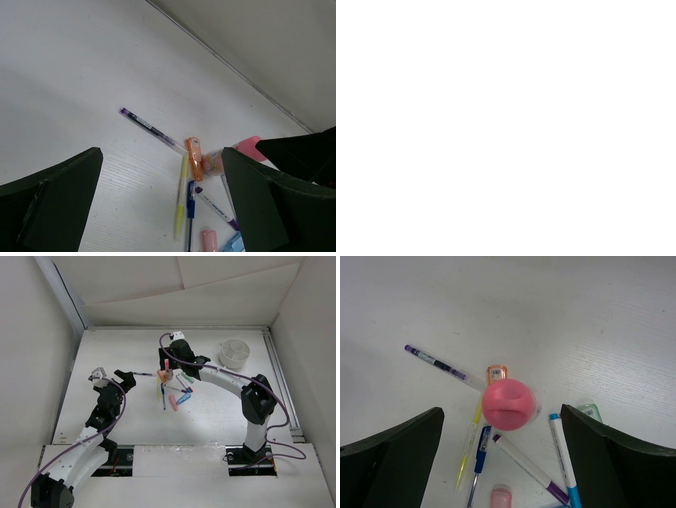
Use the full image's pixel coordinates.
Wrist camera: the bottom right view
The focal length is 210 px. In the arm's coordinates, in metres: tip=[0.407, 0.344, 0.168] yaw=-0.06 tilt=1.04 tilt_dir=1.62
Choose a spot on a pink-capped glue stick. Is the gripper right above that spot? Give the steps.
Pink-capped glue stick: at (506, 404)
Going straight down, the gripper lands at: (503, 410)
Offset right in the picture ≈ 0.003 m
Offset up in the picture ≈ 0.005 m
Picture right, in the arm's axes = (cos(yaw), sin(yaw)) = (cos(-0.06), sin(-0.06)) = (0.998, -0.060)
Picture up, in the arm's axes = (-sin(yaw), cos(yaw)) = (0.060, 0.998)
Move = offset right × picture right + offset up × picture up = 0.003 × (0.998, -0.060) + 0.005 × (0.060, 0.998) = (0.003, 0.005) m
Goal = tip + move = (0.407, 0.344) + (0.003, 0.005) = (0.410, 0.349) m
Length of the move = √(0.003² + 0.005²) = 0.006 m
Lined up (within 0.02 m)? 0.006 < 0.02, so yes
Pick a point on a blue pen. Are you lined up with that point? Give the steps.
Blue pen: at (479, 458)
Going straight down, the gripper lands at: (503, 410)
Offset right in the picture ≈ -0.061 m
Offset up in the picture ≈ -0.060 m
Picture right, in the arm's axes = (cos(yaw), sin(yaw)) = (cos(-0.06), sin(-0.06)) = (0.998, -0.060)
Picture up, in the arm's axes = (-sin(yaw), cos(yaw)) = (0.060, 0.998)
Move = offset right × picture right + offset up × picture up = -0.061 × (0.998, -0.060) + (-0.060) × (0.060, 0.998) = (-0.064, -0.056) m
Goal = tip + move = (0.407, 0.344) + (-0.064, -0.056) = (0.343, 0.288) m
Length of the move = √((-0.064)² + (-0.056)²) = 0.085 m
Lined up (within 0.02 m)? 0.085 ≥ 0.02, so no
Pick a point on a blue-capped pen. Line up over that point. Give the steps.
Blue-capped pen: at (563, 458)
Going straight down, the gripper lands at: (503, 410)
Offset right in the picture ≈ 0.049 m
Offset up in the picture ≈ -0.056 m
Picture right, in the arm's axes = (cos(yaw), sin(yaw)) = (cos(-0.06), sin(-0.06)) = (0.998, -0.060)
Picture up, in the arm's axes = (-sin(yaw), cos(yaw)) = (0.060, 0.998)
Move = offset right × picture right + offset up × picture up = 0.049 × (0.998, -0.060) + (-0.056) × (0.060, 0.998) = (0.046, -0.059) m
Goal = tip + move = (0.407, 0.344) + (0.046, -0.059) = (0.453, 0.285) m
Length of the move = √(0.046² + (-0.059)²) = 0.075 m
Lined up already (within 0.02 m)? 0.075 ≥ 0.02, so no
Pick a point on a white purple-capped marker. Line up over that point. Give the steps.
White purple-capped marker: at (529, 469)
Going straight down, the gripper lands at: (503, 410)
Offset right in the picture ≈ 0.006 m
Offset up in the picture ≈ -0.071 m
Picture right, in the arm's axes = (cos(yaw), sin(yaw)) = (cos(-0.06), sin(-0.06)) = (0.998, -0.060)
Picture up, in the arm's axes = (-sin(yaw), cos(yaw)) = (0.060, 0.998)
Move = offset right × picture right + offset up × picture up = 0.006 × (0.998, -0.060) + (-0.071) × (0.060, 0.998) = (0.002, -0.071) m
Goal = tip + move = (0.407, 0.344) + (0.002, -0.071) = (0.409, 0.273) m
Length of the move = √(0.002² + (-0.071)²) = 0.071 m
Lined up already (within 0.02 m)? 0.071 ≥ 0.02, so no
